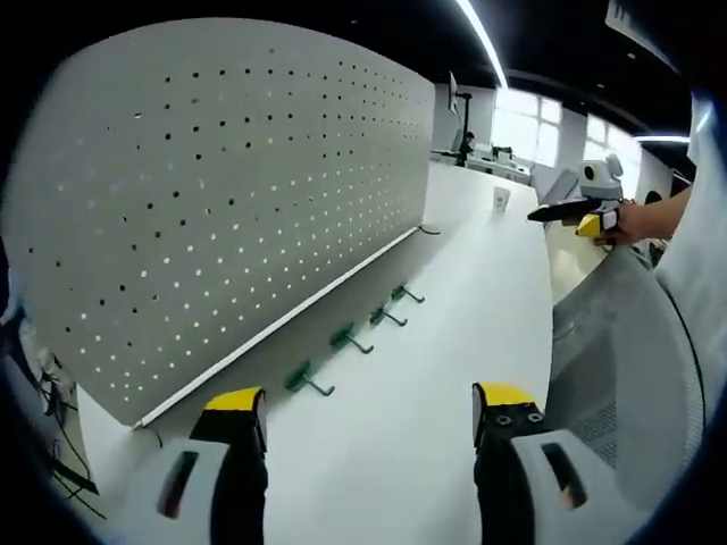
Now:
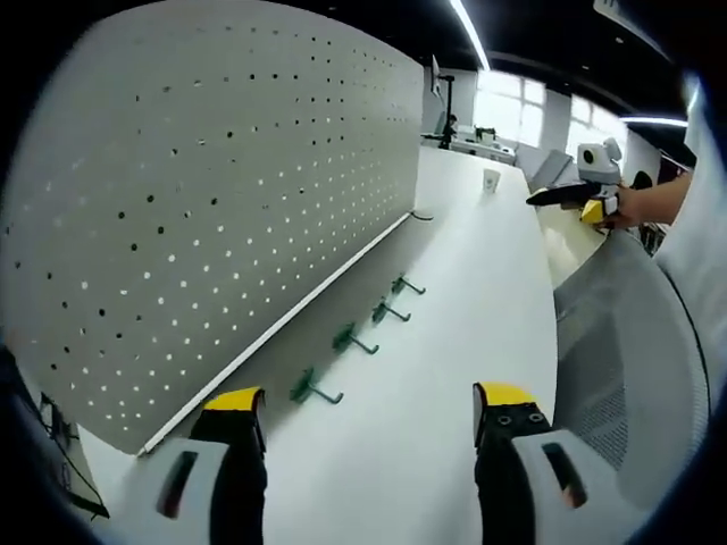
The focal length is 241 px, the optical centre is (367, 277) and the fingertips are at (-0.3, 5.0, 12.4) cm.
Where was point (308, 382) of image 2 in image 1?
[304, 374]
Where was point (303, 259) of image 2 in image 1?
[310, 262]
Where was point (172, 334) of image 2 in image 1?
[182, 316]
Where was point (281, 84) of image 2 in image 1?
[294, 101]
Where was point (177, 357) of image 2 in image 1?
[185, 338]
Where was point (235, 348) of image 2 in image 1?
[240, 336]
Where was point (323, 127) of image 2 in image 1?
[333, 142]
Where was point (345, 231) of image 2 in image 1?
[351, 239]
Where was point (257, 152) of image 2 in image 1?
[272, 162]
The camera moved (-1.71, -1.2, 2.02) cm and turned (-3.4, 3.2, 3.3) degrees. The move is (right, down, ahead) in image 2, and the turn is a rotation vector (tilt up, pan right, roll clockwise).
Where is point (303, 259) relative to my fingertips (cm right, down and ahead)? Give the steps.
Match in image 1: (310, 262)
Lens distortion: small
Without the rotation = (310, 262) rotated by (3.4, -3.2, -3.3) degrees = (294, 251)
Disparity in x = 294 - 303 = -9 px, too small to triangulate
Depth by eye ≈ 29.4 cm
Right of the camera ≈ -8.0 cm
Down from the camera ≈ -2.3 cm
From the fingertips = (right, down, depth) - fingertips = (-8.0, -2.3, 29.4) - (-0.3, 5.0, 12.4) = (-7.7, -7.3, 17.0) cm
If I closed now, would that point be between the fingertips? no
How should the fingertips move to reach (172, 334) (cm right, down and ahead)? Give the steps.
Match in image 1: (182, 316)
Lens distortion: too large to triangulate
Depth by eye ≈ 15.5 cm
Right of the camera ≈ -17.2 cm
Down from the camera ≈ 5.0 cm
From the fingertips = (right, down, depth) - fingertips = (-17.2, 5.0, 15.5) - (-0.3, 5.0, 12.4) = (-16.9, 0.0, 3.1) cm
If I closed now, would that point be between the fingertips? no
